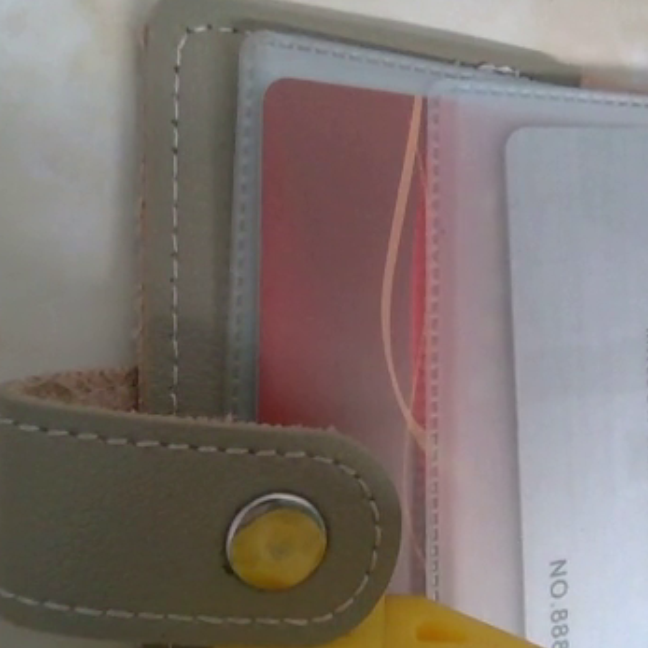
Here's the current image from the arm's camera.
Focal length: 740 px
Query: In photo terms, if a rope tied to the grey card holder seen at (195, 189) is pulled leftwards, does the grey card holder seen at (195, 189) move away from the centre or toward the centre?
A) toward the centre
B) away from the centre
Result: B
Query: Should the camera pan left to bring the grey card holder seen at (195, 189) to the centre of the shot?
A) no
B) yes
Result: B
